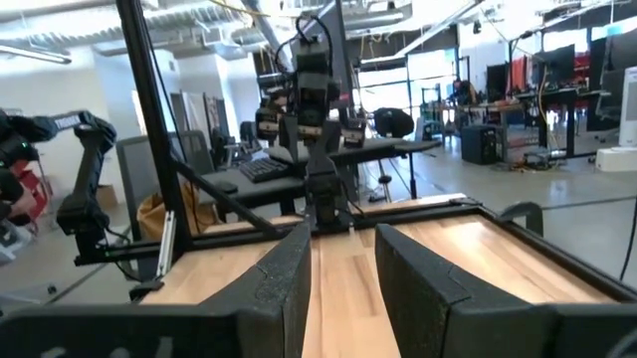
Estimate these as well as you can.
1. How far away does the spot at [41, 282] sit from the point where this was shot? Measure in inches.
roughly 106.0in
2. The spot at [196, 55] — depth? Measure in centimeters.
roughly 532.8cm
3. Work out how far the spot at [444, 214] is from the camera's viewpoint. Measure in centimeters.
roughly 78.3cm
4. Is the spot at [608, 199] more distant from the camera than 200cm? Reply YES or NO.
YES
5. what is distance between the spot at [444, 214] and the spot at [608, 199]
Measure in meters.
roughly 3.212m
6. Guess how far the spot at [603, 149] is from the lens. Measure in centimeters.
roughly 376.5cm
